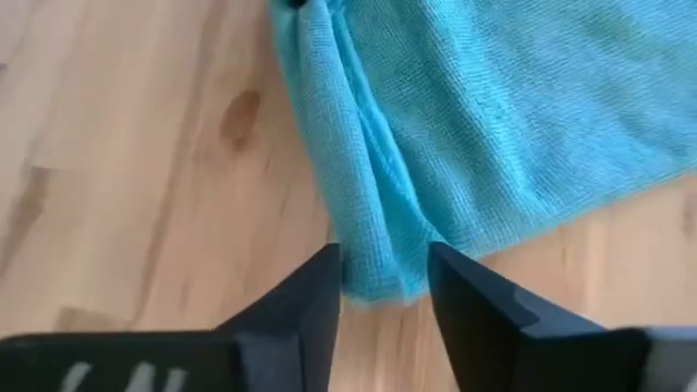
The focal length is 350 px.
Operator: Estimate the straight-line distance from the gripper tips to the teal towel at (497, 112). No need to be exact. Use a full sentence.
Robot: Measured from the fingertips, the teal towel is 71 mm away.
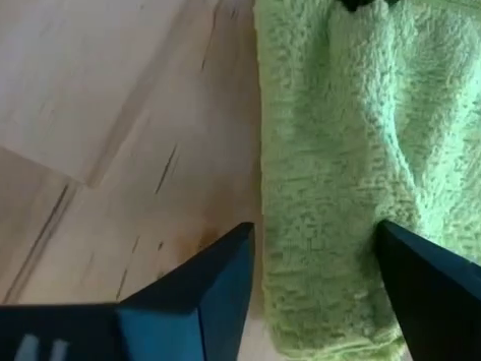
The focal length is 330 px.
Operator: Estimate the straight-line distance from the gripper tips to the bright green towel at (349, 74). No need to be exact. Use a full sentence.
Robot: Measured from the fingertips, the bright green towel is 57 mm away.
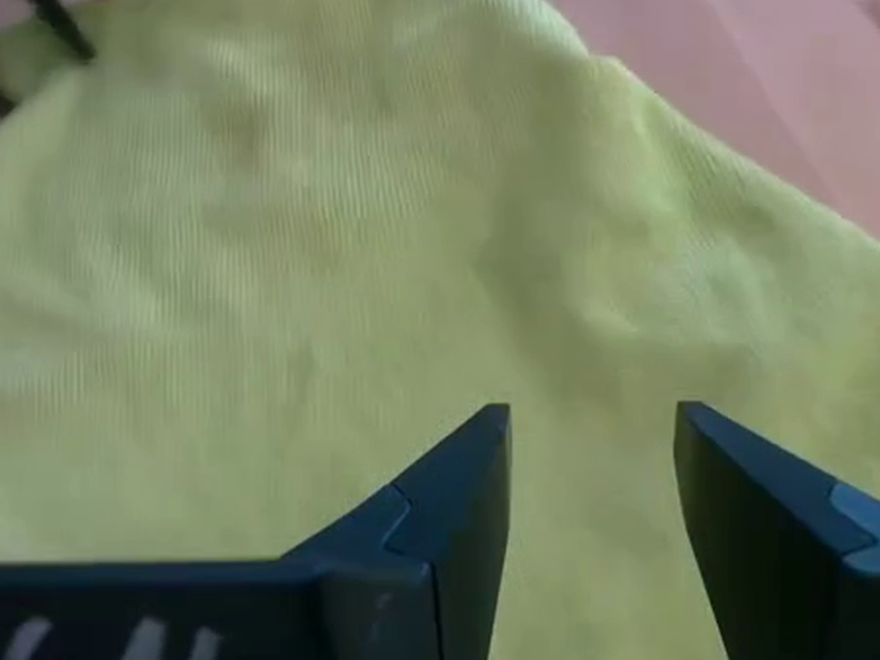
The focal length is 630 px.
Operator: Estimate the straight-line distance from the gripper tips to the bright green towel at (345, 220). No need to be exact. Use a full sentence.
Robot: Measured from the fingertips, the bright green towel is 112 mm away.
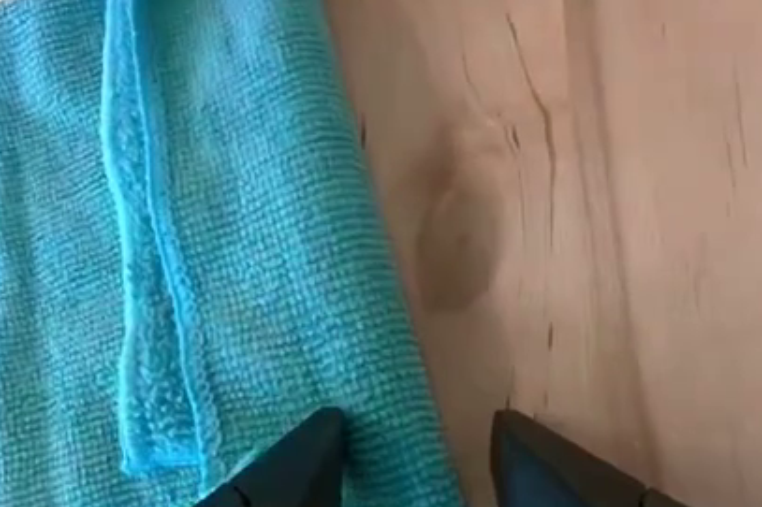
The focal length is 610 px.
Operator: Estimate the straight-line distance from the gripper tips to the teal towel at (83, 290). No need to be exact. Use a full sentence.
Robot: Measured from the fingertips, the teal towel is 83 mm away.
